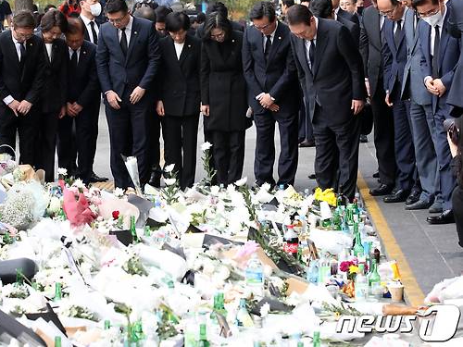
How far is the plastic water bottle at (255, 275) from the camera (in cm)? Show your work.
Edges: (254, 258), (254, 295)
Physical size ≈ 24.2 cm
Apparent size = 295 − 258 = 37 px
Focal length ≈ 1220 px
Distance from the camera = focal length × physical size / apparent size = 1220 × 24.2 / 37 = 797.9 cm
